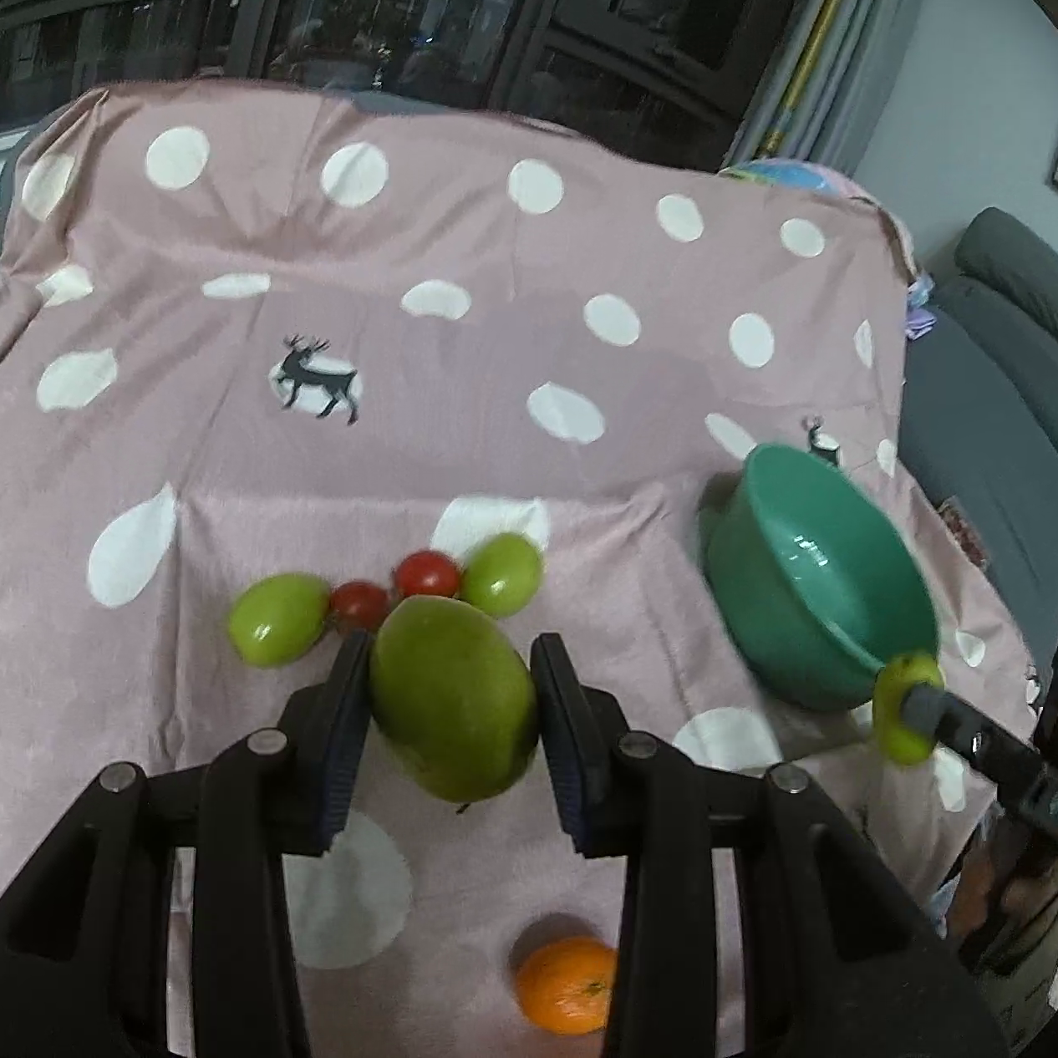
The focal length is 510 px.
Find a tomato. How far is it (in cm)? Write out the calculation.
Position in the image: (427, 572)
Edge pixels: (393, 574), (460, 573)
Size in pixels = sqrt((460 - 393)^2 + (574 - 573)^2) = 67 px
Physical size: about 3.3 cm
Distance from the camera = focal length * physical size / size in pixels = 510 * 3.3 / 67 = 25.1 cm
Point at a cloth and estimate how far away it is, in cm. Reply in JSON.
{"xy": [572, 335], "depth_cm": 49.8}
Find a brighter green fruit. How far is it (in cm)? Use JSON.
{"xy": [450, 686], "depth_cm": 9.4}
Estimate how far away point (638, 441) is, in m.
0.415
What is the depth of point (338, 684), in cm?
9.4
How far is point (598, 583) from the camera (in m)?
0.290
